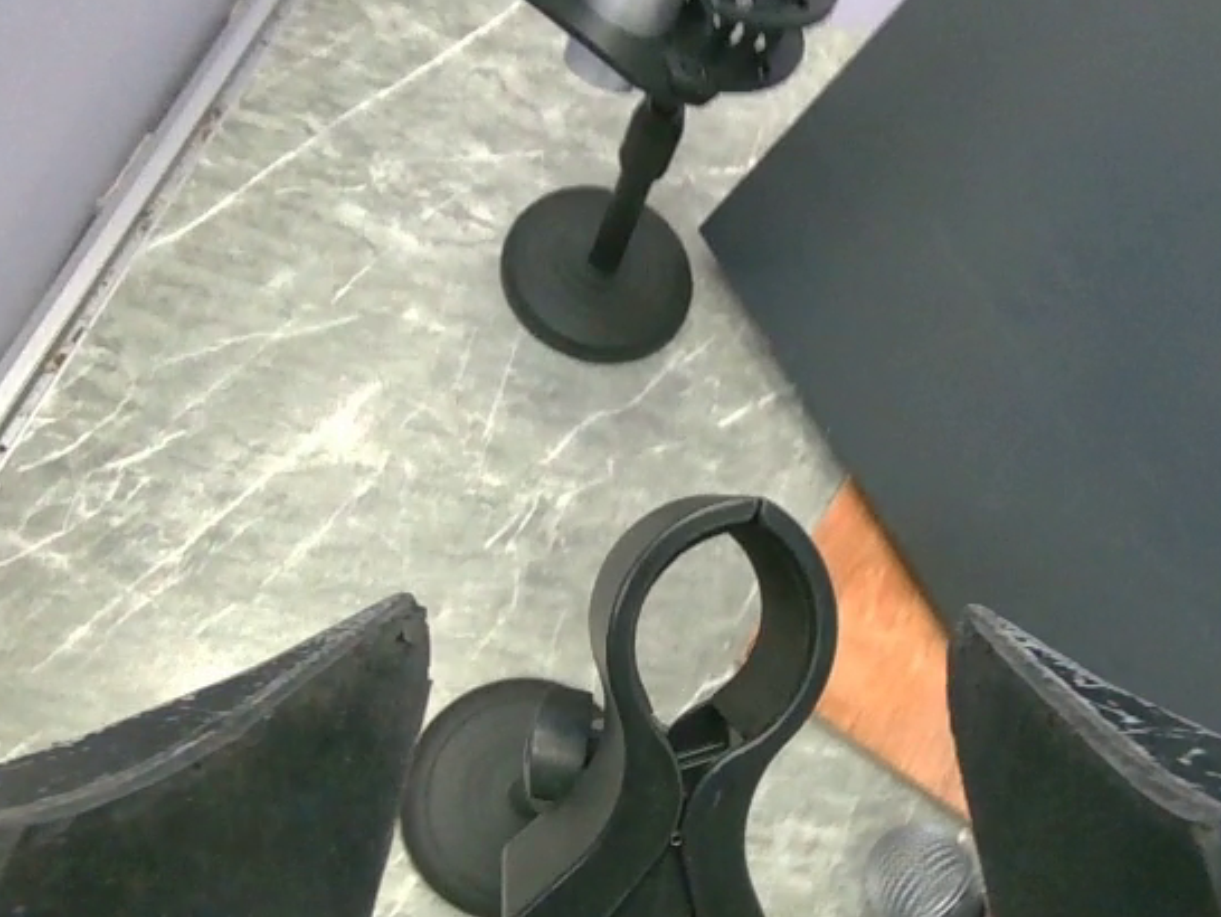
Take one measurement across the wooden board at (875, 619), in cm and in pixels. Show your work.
True size ≈ 15.2 cm
Endpoints: (861, 495), (893, 771)
Apparent size = √((893 − 861)² + (771 − 495)²) = 278 px
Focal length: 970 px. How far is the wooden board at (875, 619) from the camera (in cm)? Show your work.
Distance from the camera = focal length × true size ÷ apparent size = 970 × 15.2 ÷ 278 = 53.0 cm
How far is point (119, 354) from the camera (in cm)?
46.3
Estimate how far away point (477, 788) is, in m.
0.44
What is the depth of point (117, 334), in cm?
46.7
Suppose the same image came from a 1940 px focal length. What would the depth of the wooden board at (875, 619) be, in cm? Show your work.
Distance from the camera = focal length × true size ÷ apparent size = 1940 × 15.2 ÷ 278 = 106.1 cm
